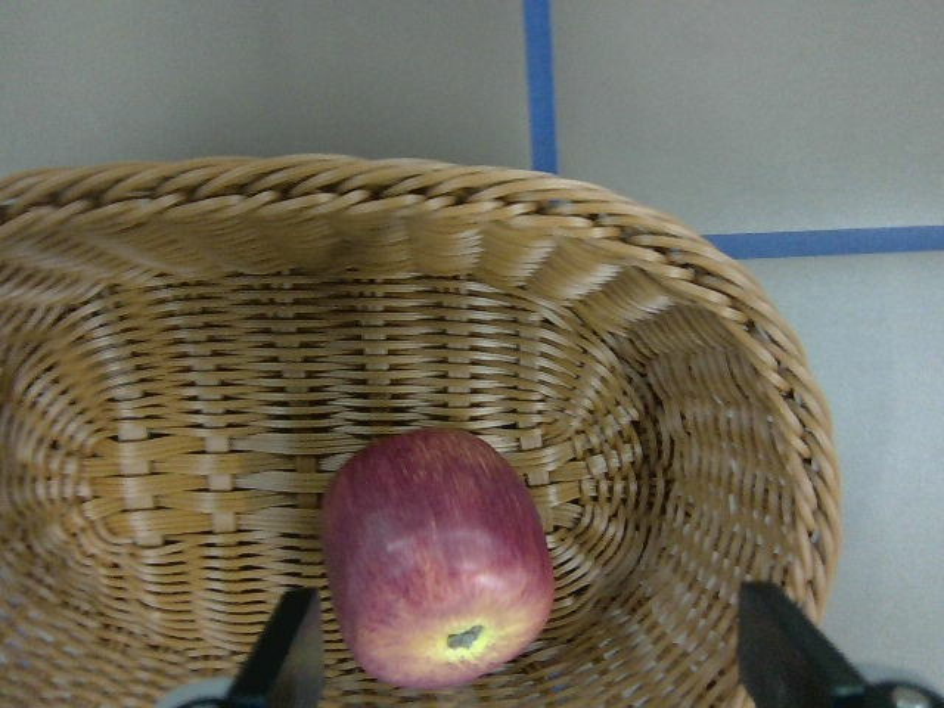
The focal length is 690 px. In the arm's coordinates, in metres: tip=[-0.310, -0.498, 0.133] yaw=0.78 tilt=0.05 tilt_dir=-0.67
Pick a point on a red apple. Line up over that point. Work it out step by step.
Red apple: at (440, 575)
Where the gripper would land: (508, 485)
Gap right in the picture ≈ -0.023 m
Gap up in the picture ≈ -0.018 m
Picture right, in the arm's axes = (cos(yaw), sin(yaw)) = (cos(0.78), sin(0.78)) = (0.711, 0.703)
Picture up, in the arm's axes = (-sin(yaw), cos(yaw)) = (-0.703, 0.711)
Move = gap right × picture right + gap up × picture up = -0.023 × (0.711, 0.703) + (-0.018) × (-0.703, 0.711) = (-0.004, -0.029) m
New position = tip + move = (-0.310, -0.498) + (-0.004, -0.029) = (-0.314, -0.527) m
Length of the move = √((-0.004)² + (-0.029)²) = 0.029 m
Lined up to begin with (within 0.02 m)? 0.029 ≥ 0.02, so no
